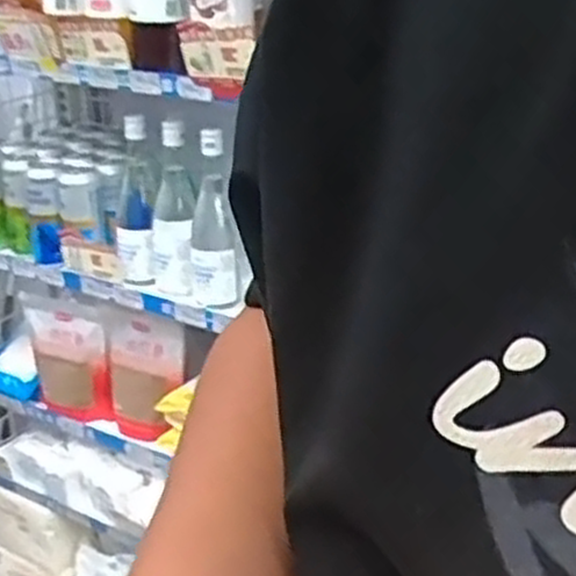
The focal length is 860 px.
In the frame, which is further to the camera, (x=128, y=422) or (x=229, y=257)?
(x=128, y=422)

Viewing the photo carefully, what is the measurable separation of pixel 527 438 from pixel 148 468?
1316mm

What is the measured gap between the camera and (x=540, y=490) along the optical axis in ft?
0.681

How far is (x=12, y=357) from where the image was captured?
5.466 ft

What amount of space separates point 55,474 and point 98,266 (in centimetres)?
44.8

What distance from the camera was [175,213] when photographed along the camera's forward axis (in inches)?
51.13

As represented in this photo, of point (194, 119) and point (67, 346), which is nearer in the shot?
point (194, 119)

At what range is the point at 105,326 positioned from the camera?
139.4 centimetres

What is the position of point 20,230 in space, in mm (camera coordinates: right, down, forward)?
(-440, -96, 1447)

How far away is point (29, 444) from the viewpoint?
1.606m

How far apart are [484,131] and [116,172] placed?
1190 mm

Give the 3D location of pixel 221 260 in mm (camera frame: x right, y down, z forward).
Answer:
(-94, -39, 1235)

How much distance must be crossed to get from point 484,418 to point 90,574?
5.057 ft

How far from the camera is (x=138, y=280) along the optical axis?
1323 millimetres

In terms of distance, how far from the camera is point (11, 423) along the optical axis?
1.763 m

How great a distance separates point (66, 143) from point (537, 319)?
4.656ft

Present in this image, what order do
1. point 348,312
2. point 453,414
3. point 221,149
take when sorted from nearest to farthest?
point 453,414 → point 348,312 → point 221,149

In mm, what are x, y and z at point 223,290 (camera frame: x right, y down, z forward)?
(-93, 4, 1260)

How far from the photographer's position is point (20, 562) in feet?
5.431

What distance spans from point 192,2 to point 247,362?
0.834m

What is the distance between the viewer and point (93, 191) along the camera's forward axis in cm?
133.5

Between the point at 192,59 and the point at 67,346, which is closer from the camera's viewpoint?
the point at 192,59

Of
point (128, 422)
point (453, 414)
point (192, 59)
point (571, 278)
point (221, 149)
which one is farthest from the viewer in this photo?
point (128, 422)
